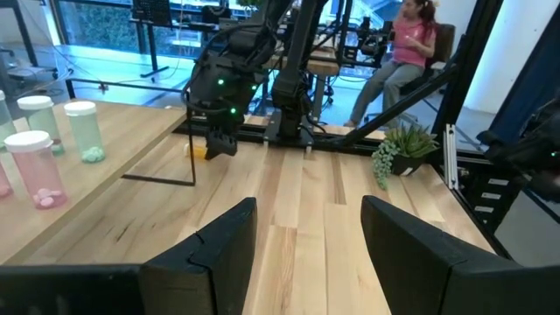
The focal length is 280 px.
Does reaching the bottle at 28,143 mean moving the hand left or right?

left

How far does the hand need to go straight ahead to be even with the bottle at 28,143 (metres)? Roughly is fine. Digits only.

0.11

